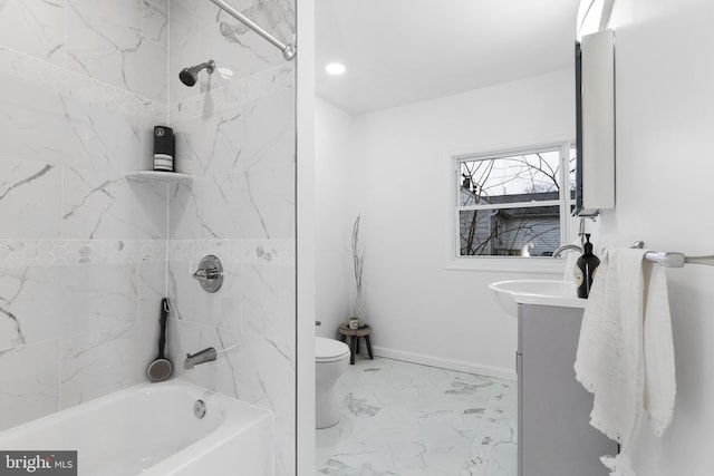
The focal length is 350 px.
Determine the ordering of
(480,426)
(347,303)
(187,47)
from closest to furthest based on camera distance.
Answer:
(187,47)
(480,426)
(347,303)

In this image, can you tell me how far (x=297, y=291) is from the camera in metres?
1.34

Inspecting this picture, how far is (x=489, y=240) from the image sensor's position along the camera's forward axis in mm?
3307

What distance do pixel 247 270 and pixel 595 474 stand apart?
5.17ft

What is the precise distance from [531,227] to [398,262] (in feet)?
4.11

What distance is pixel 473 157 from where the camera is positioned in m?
3.30

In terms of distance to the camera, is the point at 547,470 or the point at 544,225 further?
the point at 544,225

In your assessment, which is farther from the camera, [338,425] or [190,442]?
[338,425]

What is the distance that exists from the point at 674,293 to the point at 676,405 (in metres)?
0.25

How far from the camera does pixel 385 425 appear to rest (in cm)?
225

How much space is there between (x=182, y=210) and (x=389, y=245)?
7.48 feet

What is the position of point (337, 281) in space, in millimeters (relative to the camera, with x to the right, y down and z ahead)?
(-196, 437, 3557)

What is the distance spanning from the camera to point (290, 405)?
4.39ft

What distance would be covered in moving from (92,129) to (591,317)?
75.4 inches

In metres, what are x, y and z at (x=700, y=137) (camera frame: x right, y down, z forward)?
(0.66, -0.19, 0.68)

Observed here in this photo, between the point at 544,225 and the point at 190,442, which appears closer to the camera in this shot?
the point at 190,442

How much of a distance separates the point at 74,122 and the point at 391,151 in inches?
106

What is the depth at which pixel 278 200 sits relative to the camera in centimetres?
138

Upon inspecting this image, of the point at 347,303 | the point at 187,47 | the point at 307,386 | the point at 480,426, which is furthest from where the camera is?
the point at 347,303

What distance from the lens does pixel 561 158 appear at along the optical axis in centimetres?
292

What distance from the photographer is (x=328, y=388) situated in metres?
2.21

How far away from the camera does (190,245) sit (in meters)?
1.65

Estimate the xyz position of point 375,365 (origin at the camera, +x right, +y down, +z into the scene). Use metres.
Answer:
(0.18, 1.23, 3.41)
